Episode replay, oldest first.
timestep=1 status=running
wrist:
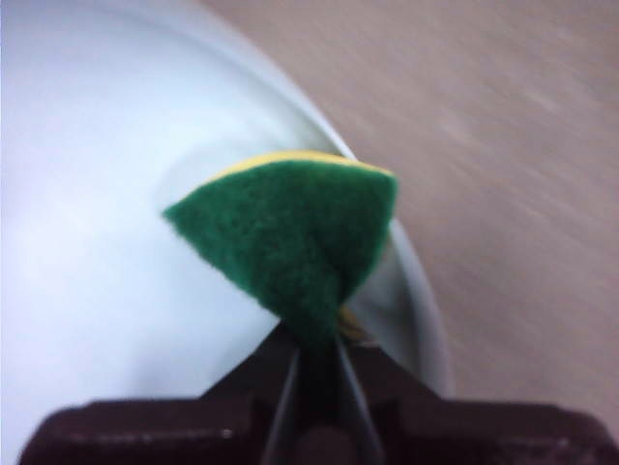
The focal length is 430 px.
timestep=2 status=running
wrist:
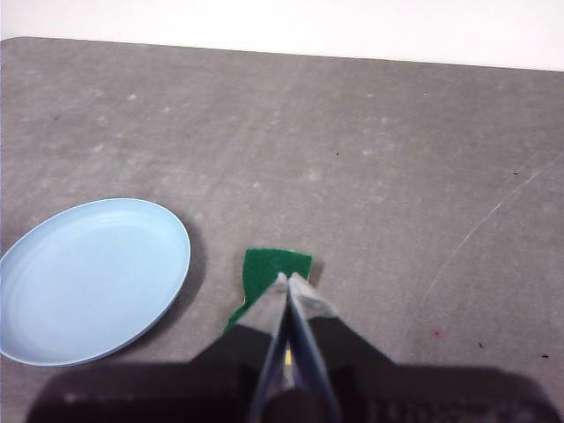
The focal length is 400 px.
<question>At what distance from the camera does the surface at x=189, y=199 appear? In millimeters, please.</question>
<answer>495 millimeters</answer>
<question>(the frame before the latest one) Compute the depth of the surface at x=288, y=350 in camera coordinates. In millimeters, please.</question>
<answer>98 millimeters</answer>
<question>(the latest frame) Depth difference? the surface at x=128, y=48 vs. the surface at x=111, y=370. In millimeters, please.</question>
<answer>754 millimeters</answer>
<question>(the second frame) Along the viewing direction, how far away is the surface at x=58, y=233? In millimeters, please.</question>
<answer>445 millimeters</answer>
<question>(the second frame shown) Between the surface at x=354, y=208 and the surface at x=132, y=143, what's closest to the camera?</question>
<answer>the surface at x=354, y=208</answer>
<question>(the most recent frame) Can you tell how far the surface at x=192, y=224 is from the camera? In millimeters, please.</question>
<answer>466 millimeters</answer>
